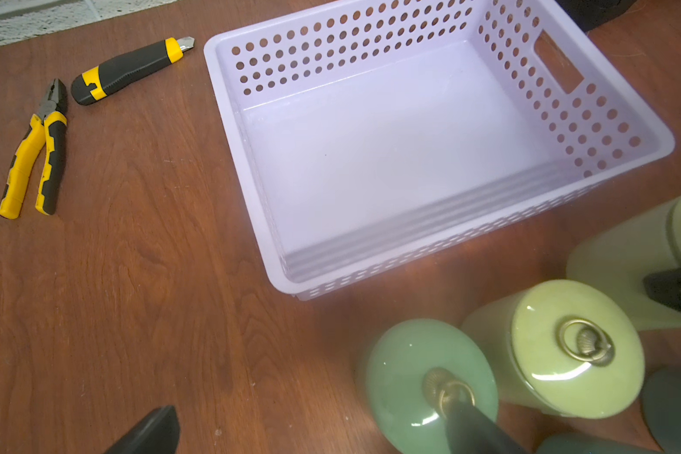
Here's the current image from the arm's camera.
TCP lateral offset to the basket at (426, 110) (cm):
13 to the right
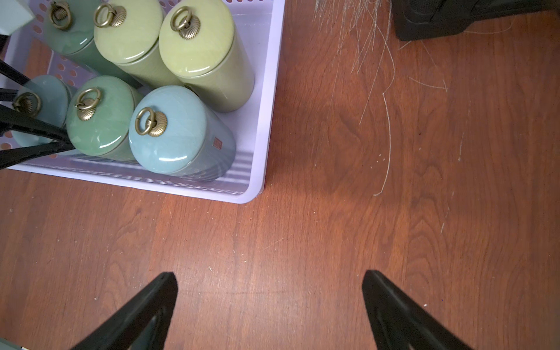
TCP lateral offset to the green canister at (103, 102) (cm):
16 to the left
